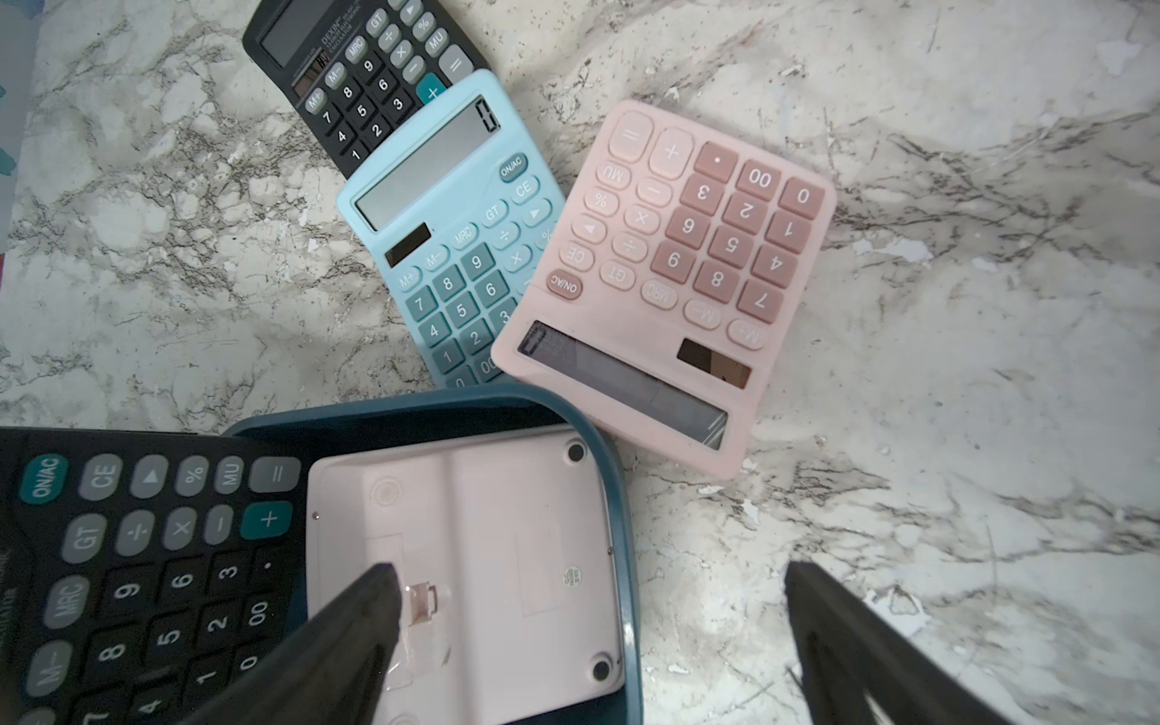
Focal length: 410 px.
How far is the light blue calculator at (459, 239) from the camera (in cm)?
22.6
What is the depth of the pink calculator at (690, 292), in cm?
19.1
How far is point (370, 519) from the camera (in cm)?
16.8
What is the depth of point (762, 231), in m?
0.190
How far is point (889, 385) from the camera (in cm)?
18.8
